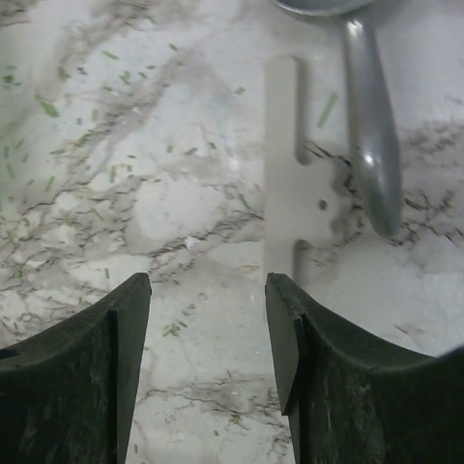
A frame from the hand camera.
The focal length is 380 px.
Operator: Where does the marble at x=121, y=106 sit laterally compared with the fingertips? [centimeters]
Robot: From here, 5.9 centimeters to the left.
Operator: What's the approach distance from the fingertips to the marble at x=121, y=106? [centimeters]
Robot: Around 14.2 centimeters forward.
